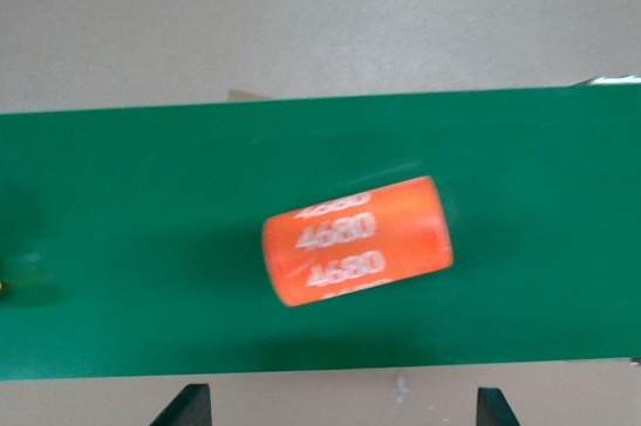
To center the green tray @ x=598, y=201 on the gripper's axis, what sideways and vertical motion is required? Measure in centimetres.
12.7 centimeters to the right, 6.8 centimeters up
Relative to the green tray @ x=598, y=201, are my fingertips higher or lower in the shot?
lower
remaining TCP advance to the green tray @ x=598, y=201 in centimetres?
about 8.0 centimeters
